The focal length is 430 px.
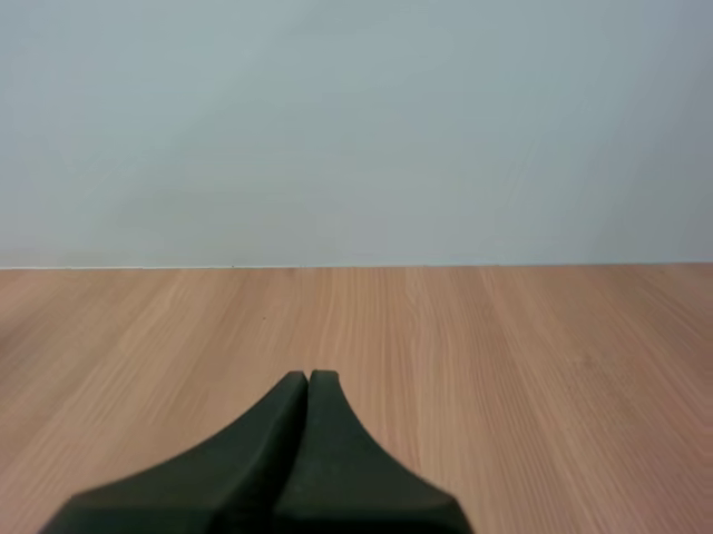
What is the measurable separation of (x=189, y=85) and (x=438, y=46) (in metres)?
0.24

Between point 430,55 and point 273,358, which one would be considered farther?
point 430,55

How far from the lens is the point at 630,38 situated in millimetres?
381

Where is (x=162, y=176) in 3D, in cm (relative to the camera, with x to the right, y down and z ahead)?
(-21.2, -10.2, 46.1)

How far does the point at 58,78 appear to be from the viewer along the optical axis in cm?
41.3

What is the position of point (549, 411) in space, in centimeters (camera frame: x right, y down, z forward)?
(13.5, 9.9, 30.5)

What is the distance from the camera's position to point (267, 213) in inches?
18.81

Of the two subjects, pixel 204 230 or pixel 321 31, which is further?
pixel 204 230

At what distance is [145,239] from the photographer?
1.646 feet

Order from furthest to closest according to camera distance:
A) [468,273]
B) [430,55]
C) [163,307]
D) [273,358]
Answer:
[468,273] → [163,307] → [430,55] → [273,358]

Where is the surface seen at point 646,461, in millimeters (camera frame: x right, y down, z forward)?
(179, 119, 267)

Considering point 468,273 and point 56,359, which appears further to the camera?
point 468,273

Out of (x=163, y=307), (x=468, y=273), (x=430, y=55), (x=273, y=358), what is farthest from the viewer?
(x=468, y=273)

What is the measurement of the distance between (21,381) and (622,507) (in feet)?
1.44

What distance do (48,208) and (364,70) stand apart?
1.270 ft

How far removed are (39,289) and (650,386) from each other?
602mm

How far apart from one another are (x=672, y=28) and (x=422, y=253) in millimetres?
304

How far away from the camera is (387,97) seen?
0.41m

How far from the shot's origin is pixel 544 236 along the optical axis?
479 mm

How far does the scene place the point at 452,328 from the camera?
39.3 cm

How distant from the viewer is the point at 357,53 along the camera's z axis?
1.292 feet

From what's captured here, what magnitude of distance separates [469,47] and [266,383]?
0.34m

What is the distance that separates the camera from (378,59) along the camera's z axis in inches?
15.59
